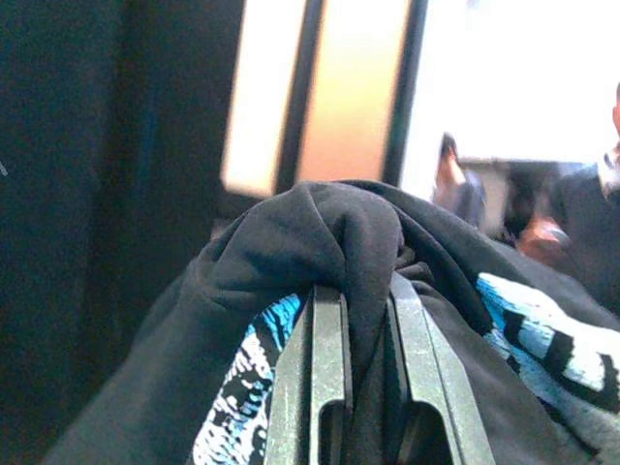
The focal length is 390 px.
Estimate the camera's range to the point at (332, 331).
3 inches.
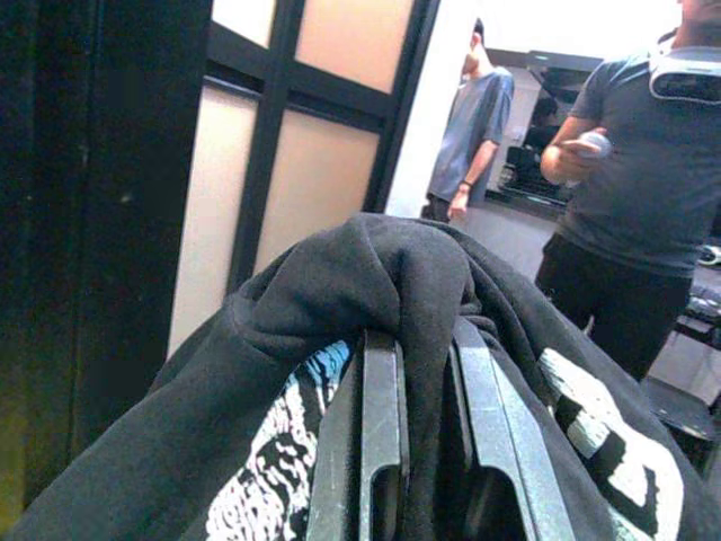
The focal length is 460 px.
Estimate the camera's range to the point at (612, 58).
43 inches.
